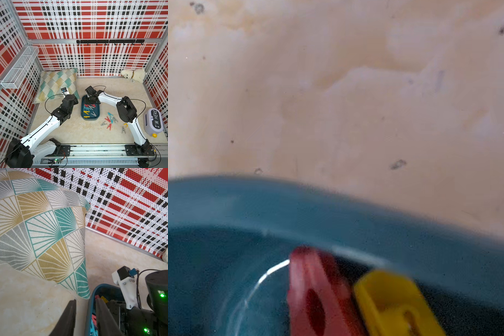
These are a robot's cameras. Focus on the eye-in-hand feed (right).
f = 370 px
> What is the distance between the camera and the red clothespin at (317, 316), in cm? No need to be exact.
Depth: 9 cm.
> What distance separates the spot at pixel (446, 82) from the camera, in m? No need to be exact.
0.10 m or so.
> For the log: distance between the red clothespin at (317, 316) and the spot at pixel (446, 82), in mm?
Best guess: 65 mm.
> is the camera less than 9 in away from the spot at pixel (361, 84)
yes
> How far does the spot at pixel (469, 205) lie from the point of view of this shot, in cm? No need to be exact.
I'd say 10 cm.
